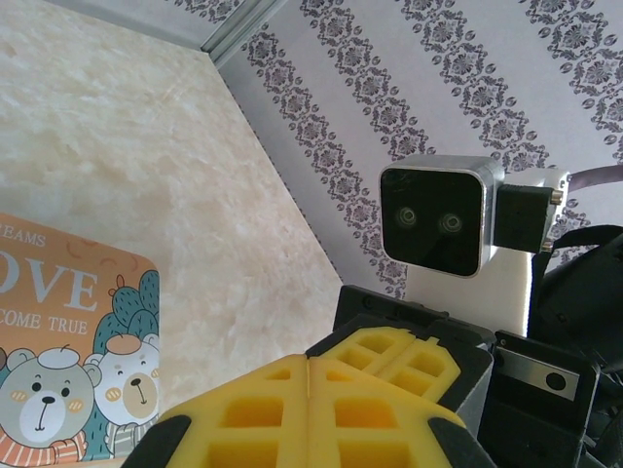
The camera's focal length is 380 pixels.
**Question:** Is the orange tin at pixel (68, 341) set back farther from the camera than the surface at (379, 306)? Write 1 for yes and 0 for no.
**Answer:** 1

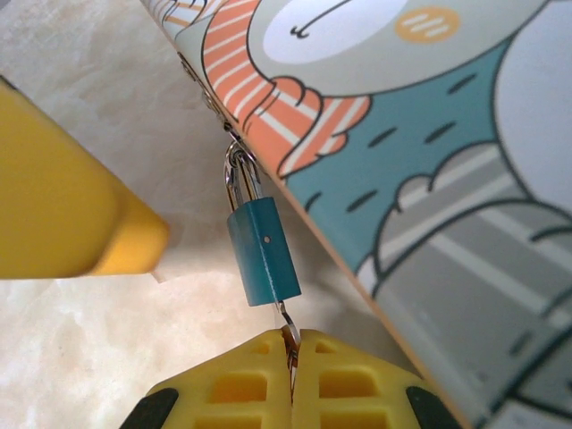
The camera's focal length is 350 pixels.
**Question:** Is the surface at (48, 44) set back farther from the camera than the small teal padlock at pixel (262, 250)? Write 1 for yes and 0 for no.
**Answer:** 1

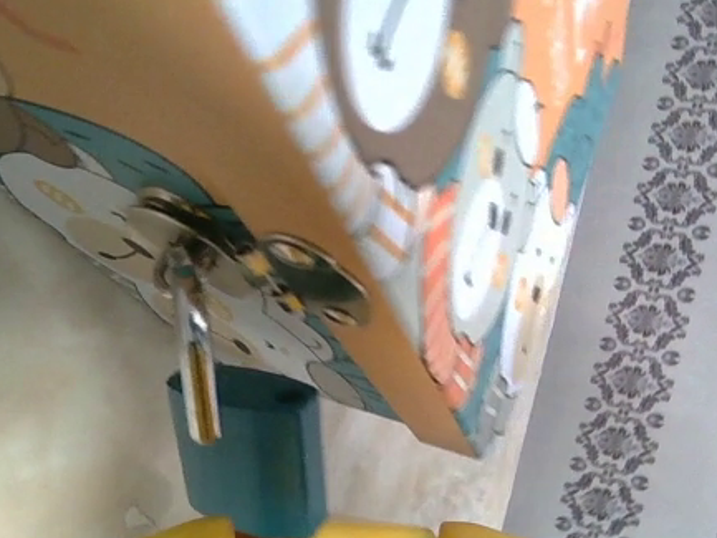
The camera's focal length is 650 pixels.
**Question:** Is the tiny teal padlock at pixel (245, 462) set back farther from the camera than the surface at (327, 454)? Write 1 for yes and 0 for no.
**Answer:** 0

